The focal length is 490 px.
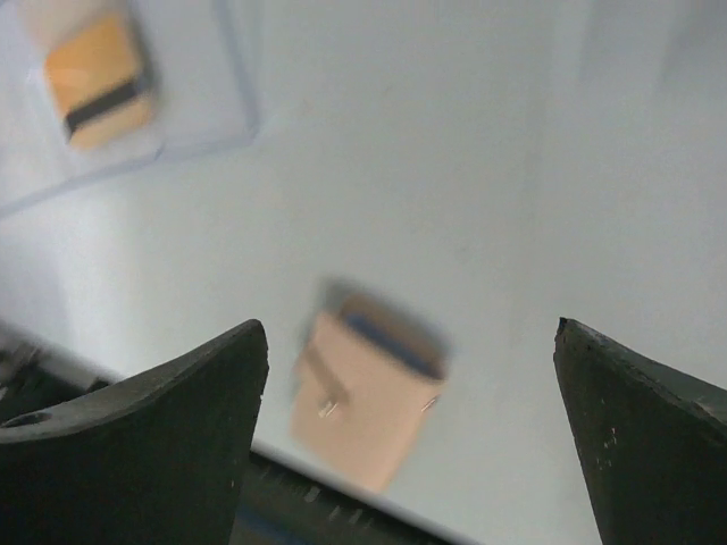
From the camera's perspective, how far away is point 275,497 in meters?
0.38

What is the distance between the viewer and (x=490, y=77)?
0.20 meters

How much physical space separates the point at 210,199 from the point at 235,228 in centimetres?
2.5

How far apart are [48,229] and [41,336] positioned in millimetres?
131

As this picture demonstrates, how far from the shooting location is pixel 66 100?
0.35 m

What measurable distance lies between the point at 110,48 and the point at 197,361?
28.1cm

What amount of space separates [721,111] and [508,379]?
0.15 meters

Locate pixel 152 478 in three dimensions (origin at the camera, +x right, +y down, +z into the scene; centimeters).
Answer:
(-3.6, 3.6, 8.8)

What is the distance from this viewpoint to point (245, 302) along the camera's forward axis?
327 millimetres

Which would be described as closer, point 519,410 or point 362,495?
point 519,410

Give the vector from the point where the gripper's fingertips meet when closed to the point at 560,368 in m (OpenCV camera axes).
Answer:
(0.044, 0.011, -0.009)

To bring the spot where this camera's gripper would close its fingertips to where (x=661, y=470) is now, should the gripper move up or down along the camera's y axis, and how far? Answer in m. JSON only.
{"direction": "down", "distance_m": 0.017}

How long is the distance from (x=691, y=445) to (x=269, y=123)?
247mm

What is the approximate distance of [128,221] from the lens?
367 millimetres

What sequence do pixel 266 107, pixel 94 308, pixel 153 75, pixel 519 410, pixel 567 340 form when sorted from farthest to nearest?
pixel 94 308
pixel 153 75
pixel 266 107
pixel 519 410
pixel 567 340

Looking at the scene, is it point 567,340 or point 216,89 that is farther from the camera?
point 216,89

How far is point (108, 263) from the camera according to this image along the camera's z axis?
1.305 feet

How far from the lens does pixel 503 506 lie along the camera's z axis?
0.871 ft

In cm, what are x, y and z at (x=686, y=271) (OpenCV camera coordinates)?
(12.8, 0.0, 18.0)

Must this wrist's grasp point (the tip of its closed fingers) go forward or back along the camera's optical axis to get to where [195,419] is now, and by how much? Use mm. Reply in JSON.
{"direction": "back", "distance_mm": 45}

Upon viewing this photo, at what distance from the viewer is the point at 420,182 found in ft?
0.76

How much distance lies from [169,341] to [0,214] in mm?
216

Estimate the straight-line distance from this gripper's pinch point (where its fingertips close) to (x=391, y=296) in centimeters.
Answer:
11.4

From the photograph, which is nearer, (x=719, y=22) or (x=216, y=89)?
(x=719, y=22)

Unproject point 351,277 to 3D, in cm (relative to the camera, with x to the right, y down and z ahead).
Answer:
(-0.6, 0.3, 27.3)

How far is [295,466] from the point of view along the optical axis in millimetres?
354

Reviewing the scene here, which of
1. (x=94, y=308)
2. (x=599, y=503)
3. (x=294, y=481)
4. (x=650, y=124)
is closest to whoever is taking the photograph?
(x=599, y=503)
